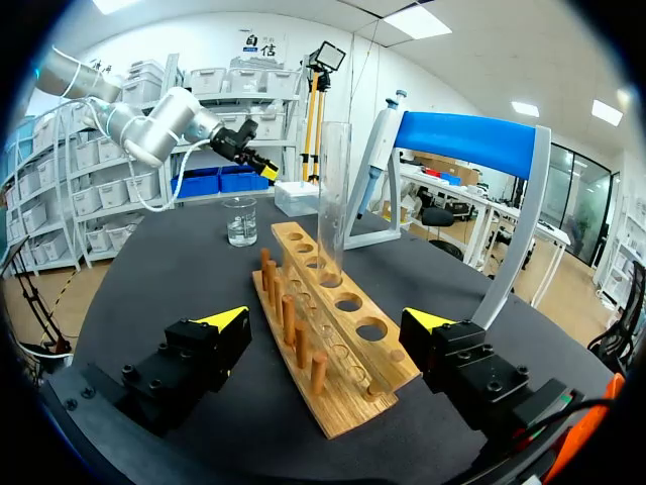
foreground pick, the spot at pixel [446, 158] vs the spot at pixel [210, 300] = spot at pixel [210, 300]
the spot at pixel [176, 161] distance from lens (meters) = 1.63
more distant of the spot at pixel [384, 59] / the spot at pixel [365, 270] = spot at pixel [384, 59]
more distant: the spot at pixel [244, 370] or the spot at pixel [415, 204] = spot at pixel [415, 204]
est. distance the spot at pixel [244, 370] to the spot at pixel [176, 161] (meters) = 2.22
